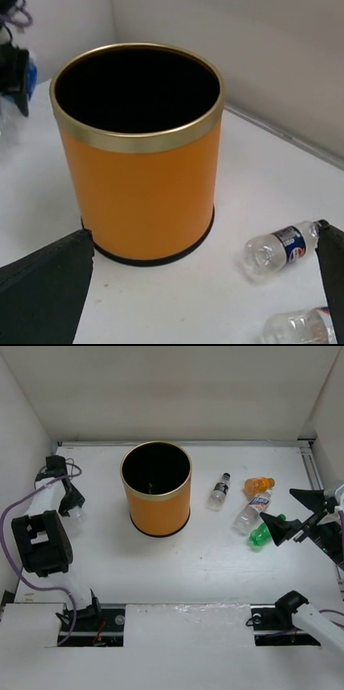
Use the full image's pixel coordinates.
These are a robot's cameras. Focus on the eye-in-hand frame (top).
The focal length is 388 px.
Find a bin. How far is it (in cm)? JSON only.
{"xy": [140, 163], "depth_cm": 45.3}
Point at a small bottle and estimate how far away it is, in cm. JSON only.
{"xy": [281, 250], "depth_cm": 59.1}
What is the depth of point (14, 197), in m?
0.683
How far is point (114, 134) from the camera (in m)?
0.424
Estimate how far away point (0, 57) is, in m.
0.612
